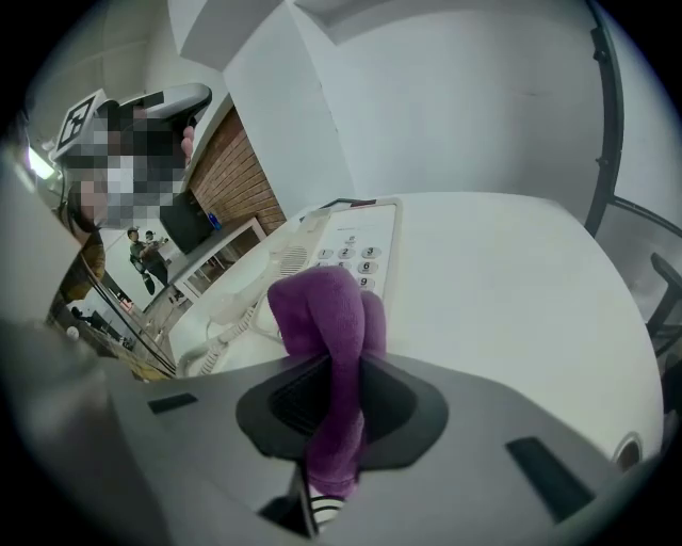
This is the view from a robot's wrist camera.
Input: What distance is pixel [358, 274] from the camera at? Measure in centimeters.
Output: about 15.7 cm
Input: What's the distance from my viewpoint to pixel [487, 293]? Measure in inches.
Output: about 5.6 in
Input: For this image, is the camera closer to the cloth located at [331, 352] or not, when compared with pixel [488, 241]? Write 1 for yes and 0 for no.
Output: 1
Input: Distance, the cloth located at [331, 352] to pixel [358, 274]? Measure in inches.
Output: about 3.2 in
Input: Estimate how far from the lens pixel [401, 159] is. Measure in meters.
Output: about 0.489 m
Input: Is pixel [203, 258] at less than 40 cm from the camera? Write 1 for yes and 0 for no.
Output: 0
